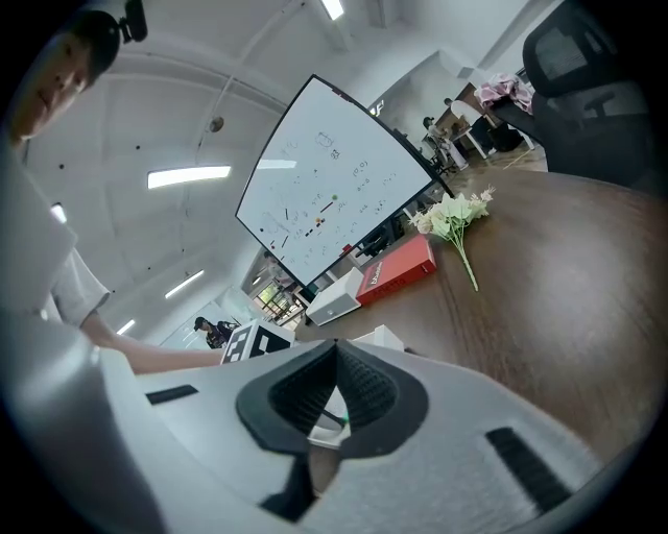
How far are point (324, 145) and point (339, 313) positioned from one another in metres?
0.856

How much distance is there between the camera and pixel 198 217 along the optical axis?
3.076 meters

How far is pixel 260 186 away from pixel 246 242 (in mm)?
3537

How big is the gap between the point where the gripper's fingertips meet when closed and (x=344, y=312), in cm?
44.1

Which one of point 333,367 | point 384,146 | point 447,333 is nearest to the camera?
point 333,367

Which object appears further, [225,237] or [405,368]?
[225,237]

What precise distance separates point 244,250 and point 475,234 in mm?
4880

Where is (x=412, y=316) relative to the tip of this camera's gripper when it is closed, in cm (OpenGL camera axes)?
(16.0, -5.7, -18.0)

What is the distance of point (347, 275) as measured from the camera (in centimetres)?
57.7

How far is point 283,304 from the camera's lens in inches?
190.56

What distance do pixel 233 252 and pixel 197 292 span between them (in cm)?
180.3

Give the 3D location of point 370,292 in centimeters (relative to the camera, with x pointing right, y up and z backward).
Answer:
(10.1, -9.1, -45.3)

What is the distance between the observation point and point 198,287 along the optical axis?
4.144 metres

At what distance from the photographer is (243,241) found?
13.127ft

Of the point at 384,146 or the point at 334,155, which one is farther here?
the point at 334,155

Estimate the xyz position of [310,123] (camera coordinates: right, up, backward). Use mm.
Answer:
(-142, 773, -708)

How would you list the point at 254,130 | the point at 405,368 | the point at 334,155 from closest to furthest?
1. the point at 405,368
2. the point at 334,155
3. the point at 254,130

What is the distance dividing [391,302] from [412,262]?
0.116 m

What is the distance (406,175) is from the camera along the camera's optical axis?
69.9 cm

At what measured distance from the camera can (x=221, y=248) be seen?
4.430 metres

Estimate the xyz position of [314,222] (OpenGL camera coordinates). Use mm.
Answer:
(-138, 255, -1006)

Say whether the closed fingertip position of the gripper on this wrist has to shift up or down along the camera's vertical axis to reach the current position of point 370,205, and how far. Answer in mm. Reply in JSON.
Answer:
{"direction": "up", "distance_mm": 363}

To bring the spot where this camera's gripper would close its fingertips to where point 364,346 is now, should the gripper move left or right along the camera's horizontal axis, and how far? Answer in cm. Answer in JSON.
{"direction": "right", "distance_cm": 2.6}

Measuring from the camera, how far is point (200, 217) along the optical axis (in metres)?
3.130

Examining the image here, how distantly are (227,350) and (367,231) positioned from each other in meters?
0.870

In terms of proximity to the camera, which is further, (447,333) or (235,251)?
(235,251)

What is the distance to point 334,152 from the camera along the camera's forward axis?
0.759m
